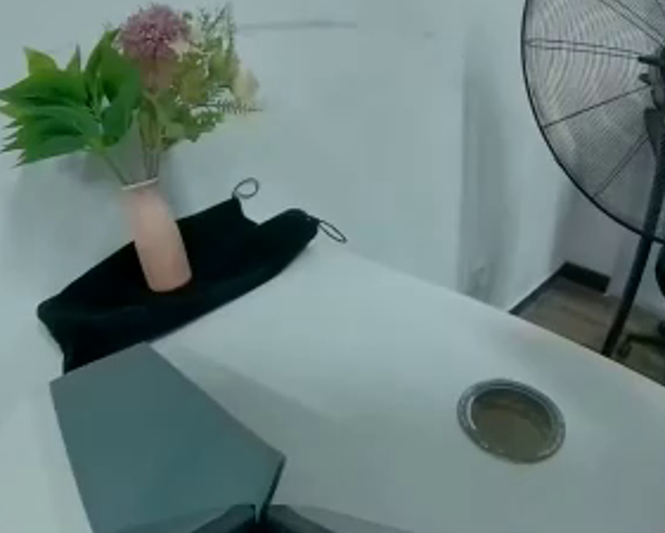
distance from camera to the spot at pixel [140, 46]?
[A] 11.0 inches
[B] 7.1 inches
A
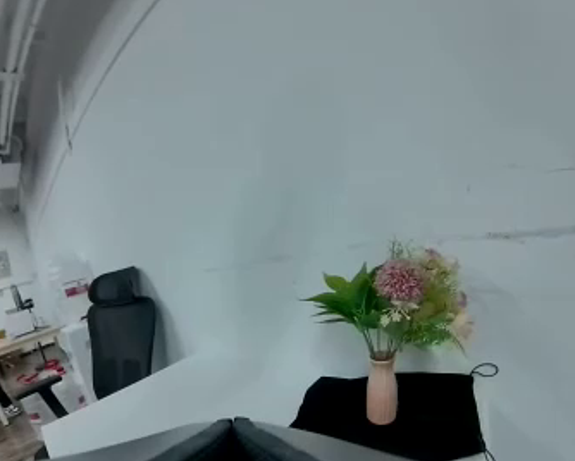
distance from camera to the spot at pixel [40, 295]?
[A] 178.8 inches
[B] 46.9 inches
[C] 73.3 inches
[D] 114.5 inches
D
